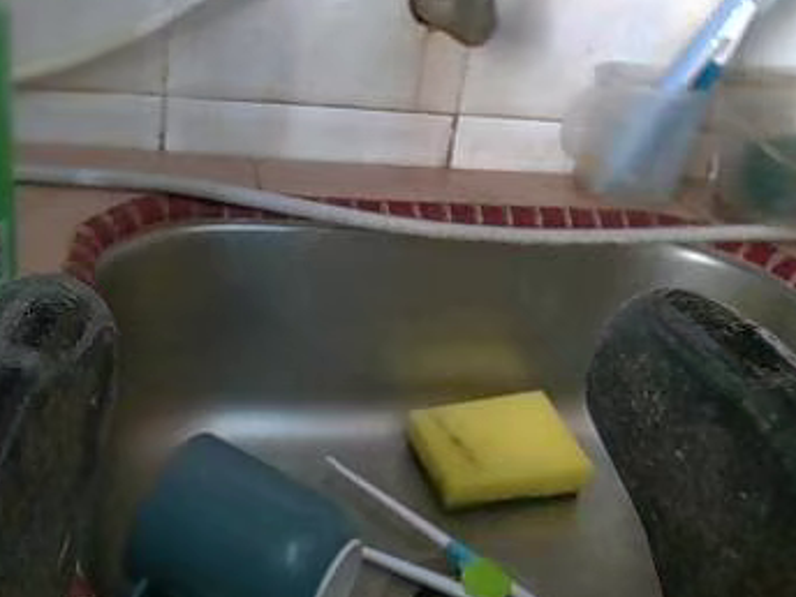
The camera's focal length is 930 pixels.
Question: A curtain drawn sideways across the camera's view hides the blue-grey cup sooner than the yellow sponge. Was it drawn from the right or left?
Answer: Left

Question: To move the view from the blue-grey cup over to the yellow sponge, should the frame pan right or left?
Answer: Right

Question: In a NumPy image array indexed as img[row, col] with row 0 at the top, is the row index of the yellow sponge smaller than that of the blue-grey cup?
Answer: Yes

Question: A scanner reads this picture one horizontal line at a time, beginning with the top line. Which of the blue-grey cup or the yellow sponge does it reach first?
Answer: The yellow sponge

